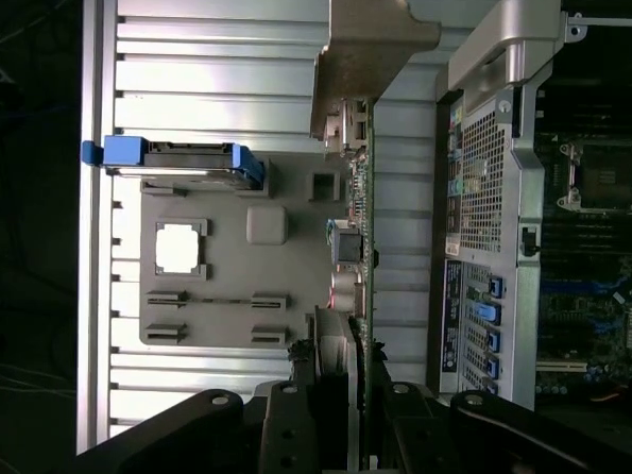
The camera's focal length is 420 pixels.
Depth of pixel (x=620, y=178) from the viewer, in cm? 43.2 cm
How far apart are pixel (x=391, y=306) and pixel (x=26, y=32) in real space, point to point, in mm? 1464 mm
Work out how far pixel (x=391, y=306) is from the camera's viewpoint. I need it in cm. 45.6 cm
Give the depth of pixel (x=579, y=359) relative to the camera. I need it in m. 0.438 m
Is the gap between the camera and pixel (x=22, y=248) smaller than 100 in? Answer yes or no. yes
